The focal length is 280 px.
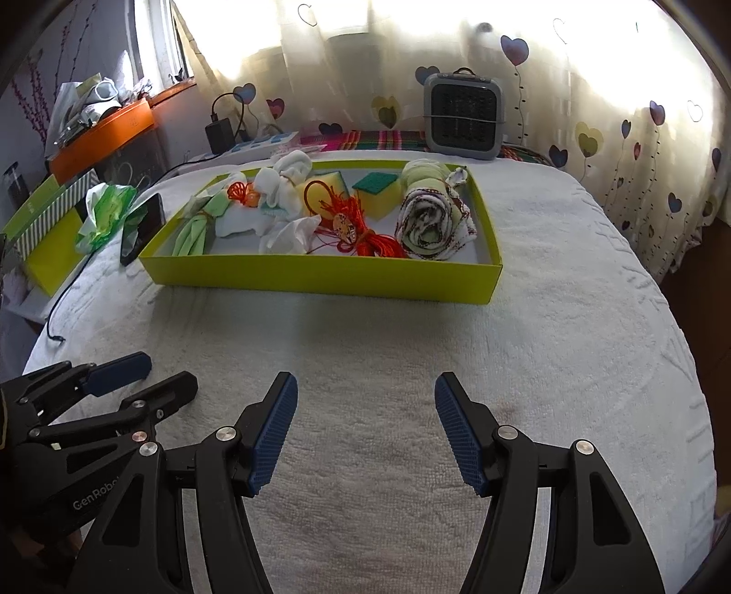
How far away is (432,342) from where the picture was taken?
155 millimetres

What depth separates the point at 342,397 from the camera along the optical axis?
139mm

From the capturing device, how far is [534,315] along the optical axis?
0.160 meters

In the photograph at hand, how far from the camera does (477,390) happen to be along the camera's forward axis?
0.438 feet

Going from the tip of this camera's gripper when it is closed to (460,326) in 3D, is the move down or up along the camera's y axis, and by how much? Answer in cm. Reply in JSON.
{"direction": "up", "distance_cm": 2.5}

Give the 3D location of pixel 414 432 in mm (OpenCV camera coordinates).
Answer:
(24, 60, 124)

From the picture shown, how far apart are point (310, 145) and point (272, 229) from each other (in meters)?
0.310

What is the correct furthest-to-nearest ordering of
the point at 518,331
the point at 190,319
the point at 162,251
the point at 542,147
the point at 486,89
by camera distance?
1. the point at 542,147
2. the point at 486,89
3. the point at 162,251
4. the point at 190,319
5. the point at 518,331

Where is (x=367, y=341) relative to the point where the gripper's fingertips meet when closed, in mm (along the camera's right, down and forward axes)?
(1, -17, 30)

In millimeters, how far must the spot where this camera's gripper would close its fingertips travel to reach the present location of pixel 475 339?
70

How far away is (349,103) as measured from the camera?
0.431 meters

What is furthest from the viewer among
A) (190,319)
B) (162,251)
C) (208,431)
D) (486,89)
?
(486,89)

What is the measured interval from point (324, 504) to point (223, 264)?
0.156 metres

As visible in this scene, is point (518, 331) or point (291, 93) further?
point (291, 93)

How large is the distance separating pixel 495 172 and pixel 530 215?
0.099 metres

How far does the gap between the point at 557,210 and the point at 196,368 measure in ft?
1.190

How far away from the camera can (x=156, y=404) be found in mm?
107

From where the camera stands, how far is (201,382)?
149 mm

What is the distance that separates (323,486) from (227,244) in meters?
0.209

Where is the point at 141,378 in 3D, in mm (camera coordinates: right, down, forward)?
(-155, 50, 147)

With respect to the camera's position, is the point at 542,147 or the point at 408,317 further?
the point at 542,147

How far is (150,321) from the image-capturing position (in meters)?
0.184

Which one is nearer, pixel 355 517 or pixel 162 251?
pixel 355 517

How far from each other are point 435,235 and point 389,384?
102mm

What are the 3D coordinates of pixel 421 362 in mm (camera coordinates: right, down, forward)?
(31, 30, 148)

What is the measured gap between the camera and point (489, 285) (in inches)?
6.04

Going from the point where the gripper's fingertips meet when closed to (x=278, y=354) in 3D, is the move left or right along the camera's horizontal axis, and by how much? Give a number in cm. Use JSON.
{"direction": "left", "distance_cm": 5.1}
